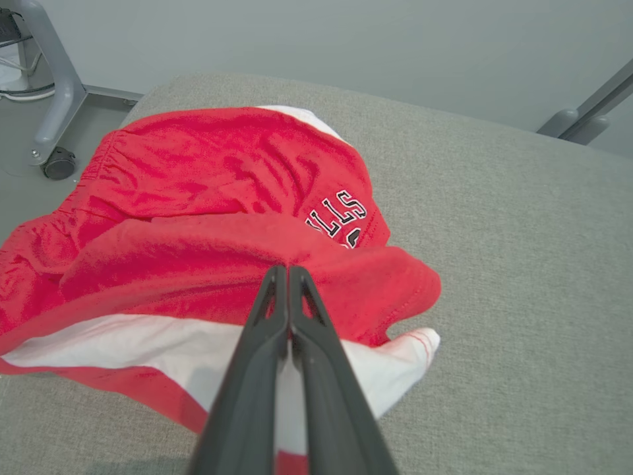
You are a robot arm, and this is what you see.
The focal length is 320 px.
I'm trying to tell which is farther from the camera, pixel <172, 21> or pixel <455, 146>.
Pixel <172, 21>
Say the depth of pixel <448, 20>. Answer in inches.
19.1 in
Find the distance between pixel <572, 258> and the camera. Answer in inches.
10.5 in
